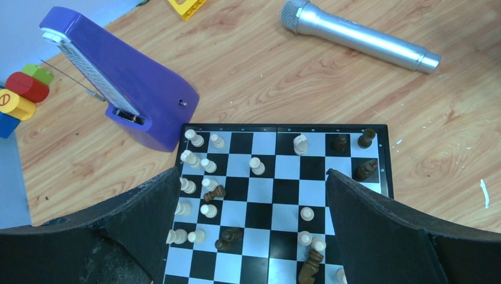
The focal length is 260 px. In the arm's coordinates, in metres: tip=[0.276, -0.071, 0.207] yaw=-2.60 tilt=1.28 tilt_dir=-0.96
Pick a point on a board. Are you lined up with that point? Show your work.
Board: at (263, 202)
Where the gripper would land if lowered vertically: (284, 212)
Offset right in the image ~ -0.026 m
Offset up in the image ~ 0.012 m
Image right, in the arm's axes = (cos(yaw), sin(yaw)) = (cos(-2.60), sin(-2.60)) = (-0.857, -0.516)
Image up, in the arm's axes = (-sin(yaw), cos(yaw)) = (0.516, -0.857)
Move = offset right * image right + offset up * image up = -0.026 * (-0.857, -0.516) + 0.012 * (0.516, -0.857) = (0.028, 0.003) m
Target = tip + move = (0.276, -0.071) + (0.028, 0.003) = (0.304, -0.068) m
Distance to move = sqrt(0.028**2 + 0.003**2) = 0.028 m
Lined up (within 0.02 m)? 0.028 >= 0.02, so no
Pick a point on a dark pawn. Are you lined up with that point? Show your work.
Dark pawn: at (366, 138)
Where the gripper would land if lowered vertically: (284, 212)
Offset right in the image ~ 0.101 m
Offset up in the image ~ 0.081 m
Image right, in the arm's axes = (cos(yaw), sin(yaw)) = (cos(-2.60), sin(-2.60)) = (-0.857, -0.516)
Image up, in the arm's axes = (-sin(yaw), cos(yaw)) = (0.516, -0.857)
Move = offset right * image right + offset up * image up = 0.101 * (-0.857, -0.516) + 0.081 * (0.516, -0.857) = (-0.045, -0.122) m
Target = tip + move = (0.276, -0.071) + (-0.045, -0.122) = (0.231, -0.193) m
Distance to move = sqrt((-0.045)**2 + (-0.122)**2) = 0.130 m
Lined up (within 0.02 m)? 0.130 >= 0.02, so no
